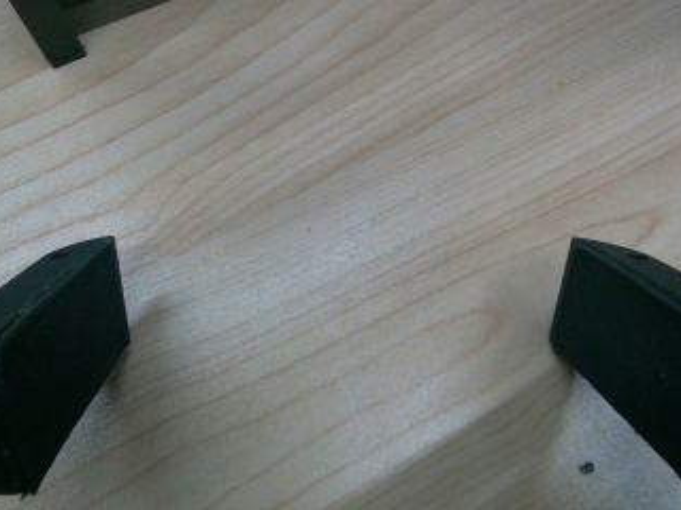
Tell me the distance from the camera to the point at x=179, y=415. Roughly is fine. 9 centimetres.
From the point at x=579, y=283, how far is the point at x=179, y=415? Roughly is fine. 8 centimetres.
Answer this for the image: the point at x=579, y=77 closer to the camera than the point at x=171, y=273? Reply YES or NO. NO.
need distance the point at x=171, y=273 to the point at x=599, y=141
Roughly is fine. 11 centimetres.
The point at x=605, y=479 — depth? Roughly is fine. 9 centimetres.
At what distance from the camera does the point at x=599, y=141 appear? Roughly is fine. 12 centimetres.
